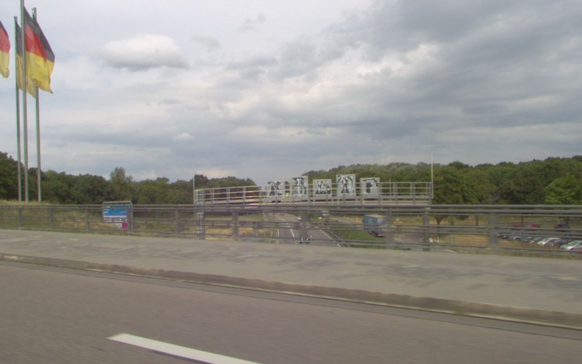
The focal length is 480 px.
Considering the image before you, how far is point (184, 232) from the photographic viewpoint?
14786 millimetres

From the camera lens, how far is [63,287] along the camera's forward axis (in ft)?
26.8

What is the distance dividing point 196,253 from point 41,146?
133 feet

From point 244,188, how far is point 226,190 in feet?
4.62

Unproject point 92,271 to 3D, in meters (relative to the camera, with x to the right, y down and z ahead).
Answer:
(-4.42, 1.92, 10.16)

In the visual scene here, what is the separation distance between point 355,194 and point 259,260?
2703 centimetres

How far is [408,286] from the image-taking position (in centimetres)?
778

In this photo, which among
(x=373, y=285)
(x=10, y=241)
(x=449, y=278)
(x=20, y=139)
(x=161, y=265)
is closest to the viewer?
(x=373, y=285)

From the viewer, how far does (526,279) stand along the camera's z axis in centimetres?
837

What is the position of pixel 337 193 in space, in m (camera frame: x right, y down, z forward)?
(3.37, 0.84, 36.75)

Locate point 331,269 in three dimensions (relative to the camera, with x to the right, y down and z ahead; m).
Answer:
(0.77, 1.64, 9.44)

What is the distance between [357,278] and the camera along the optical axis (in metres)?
8.49

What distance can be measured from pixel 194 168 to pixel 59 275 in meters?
27.3

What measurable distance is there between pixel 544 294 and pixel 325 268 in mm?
3600

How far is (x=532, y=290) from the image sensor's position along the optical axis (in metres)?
7.49

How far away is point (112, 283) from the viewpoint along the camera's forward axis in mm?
8724

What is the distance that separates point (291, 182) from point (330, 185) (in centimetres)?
296

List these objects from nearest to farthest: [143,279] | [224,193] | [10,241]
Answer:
[143,279] < [10,241] < [224,193]

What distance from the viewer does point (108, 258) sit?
10877mm

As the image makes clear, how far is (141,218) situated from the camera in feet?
51.5

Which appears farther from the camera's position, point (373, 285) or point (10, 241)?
point (10, 241)

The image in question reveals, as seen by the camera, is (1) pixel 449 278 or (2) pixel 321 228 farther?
(2) pixel 321 228
